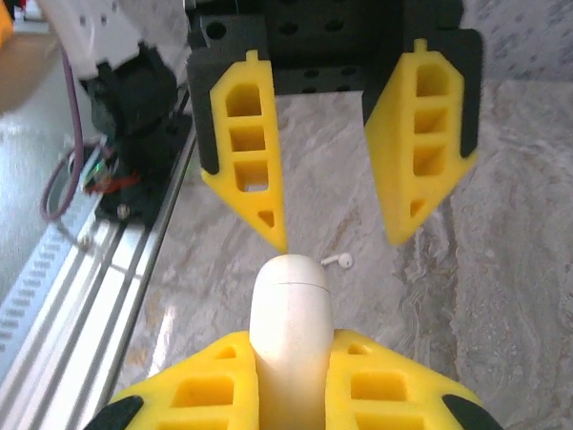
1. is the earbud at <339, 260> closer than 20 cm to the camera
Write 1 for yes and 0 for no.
0
